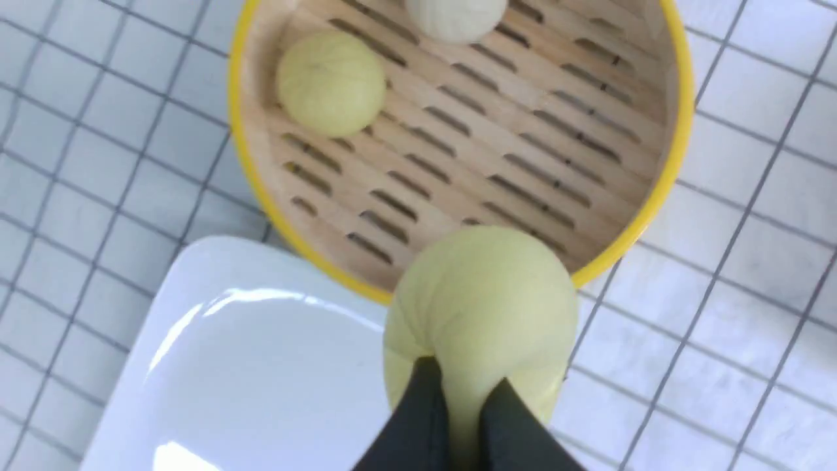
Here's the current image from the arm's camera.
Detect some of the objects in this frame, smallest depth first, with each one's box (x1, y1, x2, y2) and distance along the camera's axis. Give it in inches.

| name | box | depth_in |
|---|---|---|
| round wooden steamer basket | [230, 0, 693, 304] | 11.9 |
| white plate | [82, 237, 390, 471] | 13.8 |

